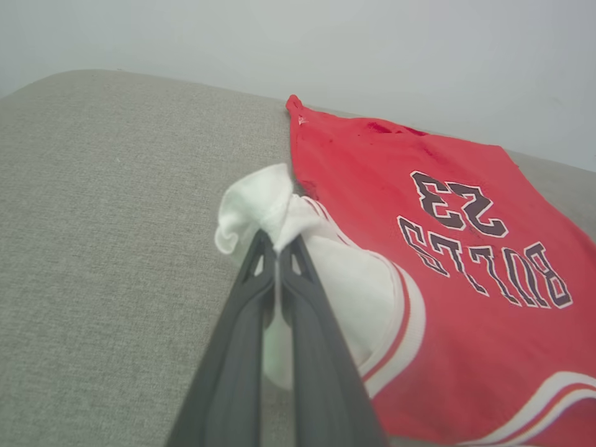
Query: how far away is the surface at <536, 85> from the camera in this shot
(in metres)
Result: 0.610
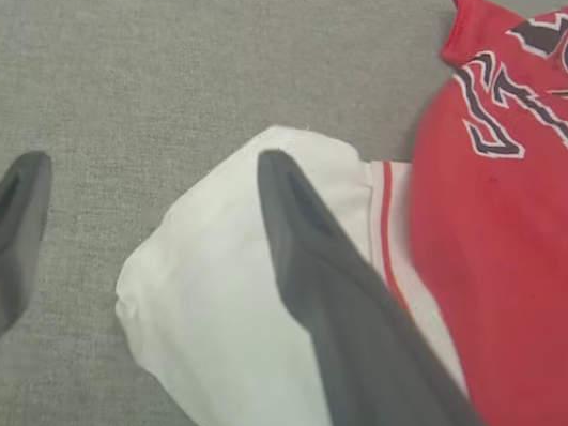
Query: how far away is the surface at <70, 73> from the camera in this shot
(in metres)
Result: 0.233
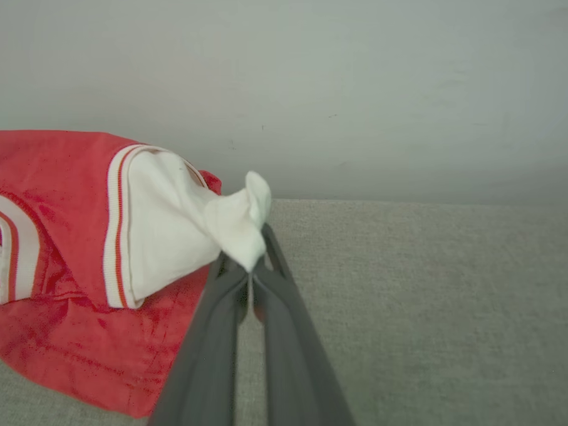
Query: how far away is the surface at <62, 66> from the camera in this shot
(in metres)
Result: 0.262
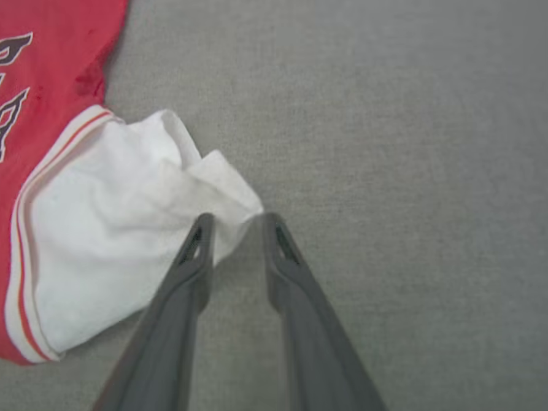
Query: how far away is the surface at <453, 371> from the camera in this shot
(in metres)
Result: 0.134
